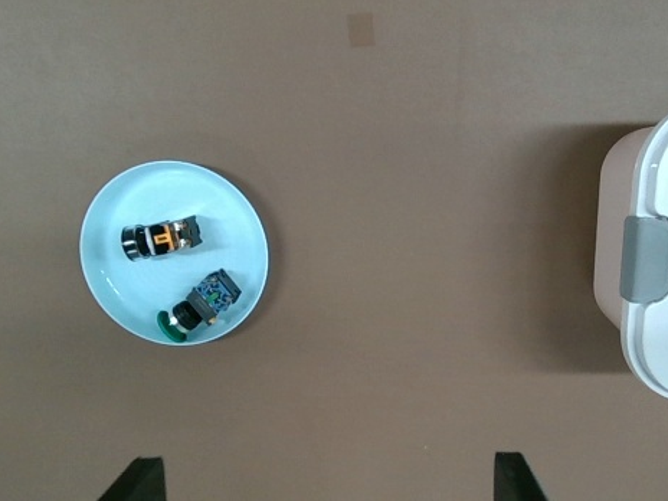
Judging from the image, how far is the surface at 179,205 from the switch at 160,238?

Around 4.5cm.

Let me know the depth of the surface at 451,268.

Around 56.3cm.

Depth of the switch at 160,238 from the viewer?

Around 53.6cm.

I want to know how far the surface at 475,2 is from the surface at 451,268.

Around 25.6cm.

depth from camera for the surface at 104,426

Around 61.9cm.

